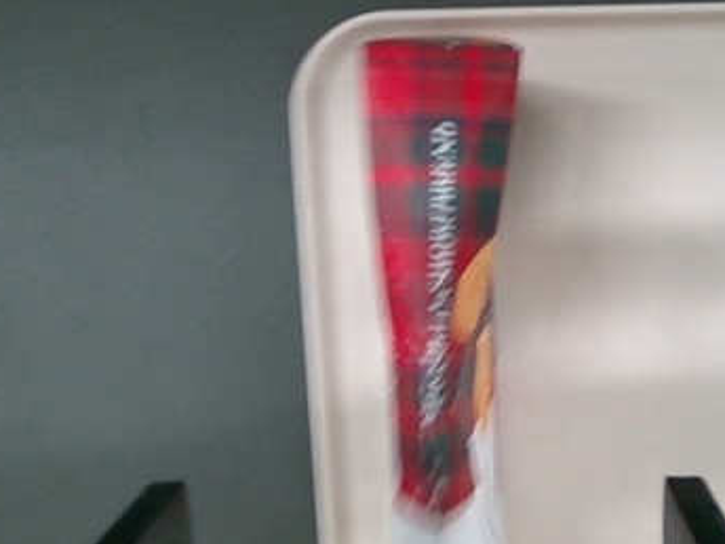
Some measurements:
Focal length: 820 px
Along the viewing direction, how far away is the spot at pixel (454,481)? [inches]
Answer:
It's roughly 8.4 inches from the lens.
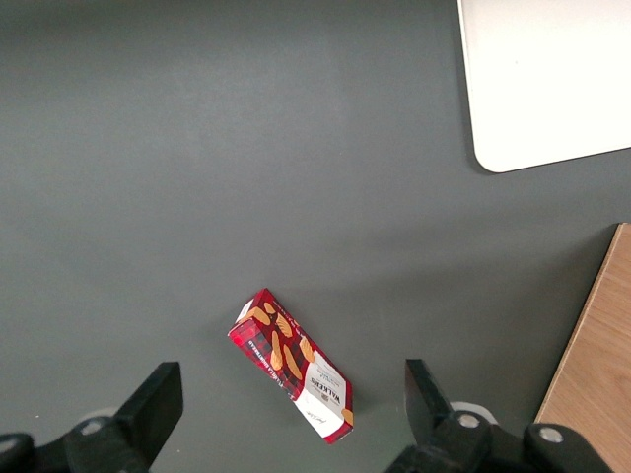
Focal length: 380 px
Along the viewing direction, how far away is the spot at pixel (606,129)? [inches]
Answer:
It's roughly 19.9 inches from the lens.
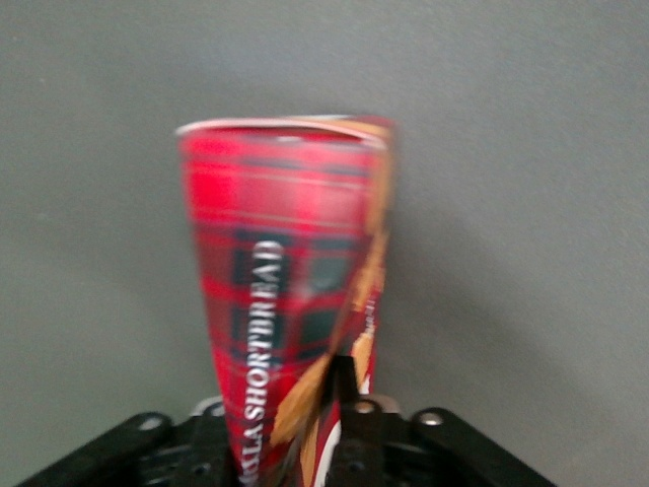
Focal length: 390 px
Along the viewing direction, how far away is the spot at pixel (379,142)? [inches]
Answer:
It's roughly 6.6 inches from the lens.
